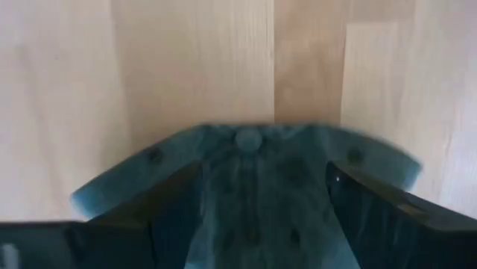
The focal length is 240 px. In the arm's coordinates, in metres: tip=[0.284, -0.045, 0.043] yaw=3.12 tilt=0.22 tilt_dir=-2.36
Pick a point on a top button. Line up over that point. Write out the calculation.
Top button: pixel (247, 140)
Where the gripper would land: (248, 157)
Error right in the image ≈ 0.001 m
Error up in the image ≈ 0.009 m
Image right, in the arm's axes = (cos(yaw), sin(yaw)) = (cos(3.12), sin(3.12)) = (-1.000, 0.022)
Image up, in the arm's axes = (-sin(yaw), cos(yaw)) = (-0.022, -1.000)
Move = error right × image right + error up × image up = 0.001 × (-1.000, 0.022) + 0.009 × (-0.022, -1.000) = (-0.001, -0.009) m
New position = tip + move = (0.284, -0.045) + (-0.001, -0.009) = (0.283, -0.054) m
Distance to move = √((-0.001)² + (-0.009)²) = 0.009 m
Already lined up (within 0.02 m)? 0.009 < 0.02, so yes
